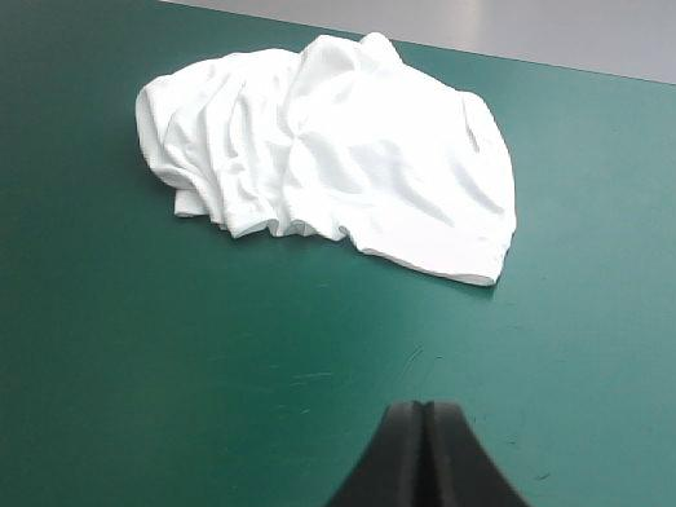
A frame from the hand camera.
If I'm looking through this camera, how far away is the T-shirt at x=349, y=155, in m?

About 0.516 m

